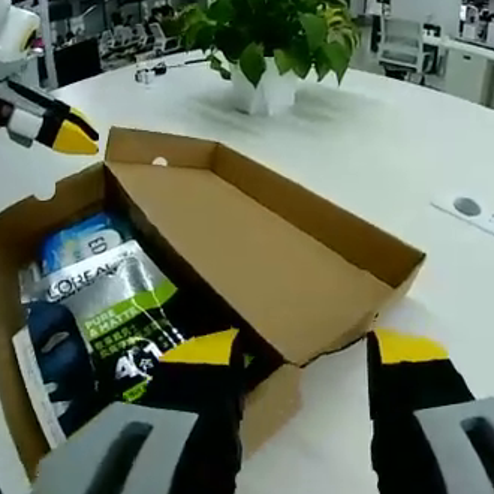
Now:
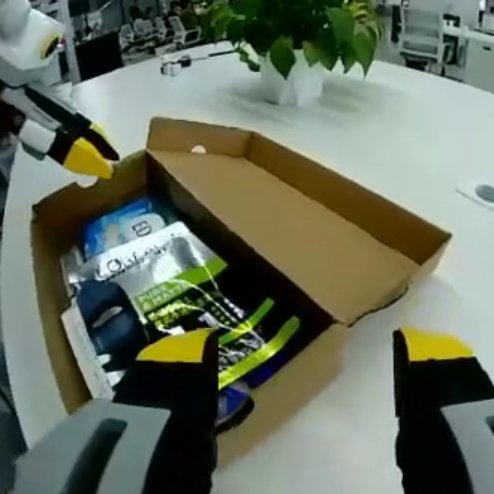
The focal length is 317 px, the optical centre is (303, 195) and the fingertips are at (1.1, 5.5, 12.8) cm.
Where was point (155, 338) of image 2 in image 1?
[100, 369]
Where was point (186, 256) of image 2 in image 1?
[137, 279]
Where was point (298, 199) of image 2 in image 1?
[263, 215]
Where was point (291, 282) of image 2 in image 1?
[238, 314]
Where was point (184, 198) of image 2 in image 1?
[139, 215]
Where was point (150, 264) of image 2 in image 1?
[100, 285]
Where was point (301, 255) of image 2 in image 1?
[255, 281]
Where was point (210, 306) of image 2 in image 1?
[157, 335]
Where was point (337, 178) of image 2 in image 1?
[304, 194]
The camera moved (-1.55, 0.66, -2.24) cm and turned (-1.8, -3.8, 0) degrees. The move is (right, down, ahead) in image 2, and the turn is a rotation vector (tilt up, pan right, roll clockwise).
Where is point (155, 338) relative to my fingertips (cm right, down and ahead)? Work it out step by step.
Match in image 1: (100, 369)
Lens distortion: too large to triangulate
Depth ≈ 16.6 cm
Right of the camera ≈ -9.2 cm
Down from the camera ≈ 8.9 cm
Offset = (right, down, depth) − fingertips = (-9.2, 8.9, 16.6) − (1.1, 5.5, 12.8) = (-10.3, 3.4, 3.8) cm
Is that point where the fingertips would close? no
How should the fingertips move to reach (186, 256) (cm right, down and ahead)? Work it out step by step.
Match in image 1: (137, 279)
Lens distortion: too large to triangulate
Depth ≈ 23.5 cm
Right of the camera ≈ -9.3 cm
Down from the camera ≈ 4.8 cm
Offset = (right, down, depth) − fingertips = (-9.3, 4.8, 23.5) − (1.1, 5.5, 12.8) = (-10.4, -0.7, 10.7) cm
Is that point where the fingertips would close? no
